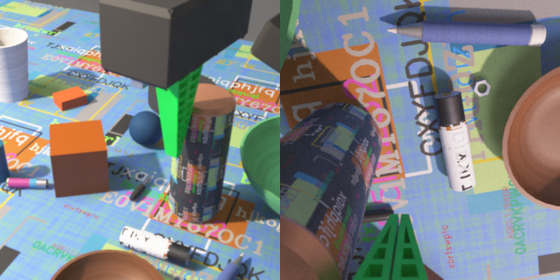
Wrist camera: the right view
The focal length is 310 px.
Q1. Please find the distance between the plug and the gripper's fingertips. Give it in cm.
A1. 10.1

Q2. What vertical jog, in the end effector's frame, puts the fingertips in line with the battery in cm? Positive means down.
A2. -0.9

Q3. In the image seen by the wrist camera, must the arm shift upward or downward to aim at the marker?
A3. up

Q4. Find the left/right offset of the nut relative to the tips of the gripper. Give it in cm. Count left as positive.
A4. -5.0

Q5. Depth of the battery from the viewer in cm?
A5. 19.8

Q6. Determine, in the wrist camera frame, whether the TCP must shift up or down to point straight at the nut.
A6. up

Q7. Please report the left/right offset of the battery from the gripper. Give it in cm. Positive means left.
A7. -2.9

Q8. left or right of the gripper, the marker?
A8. right

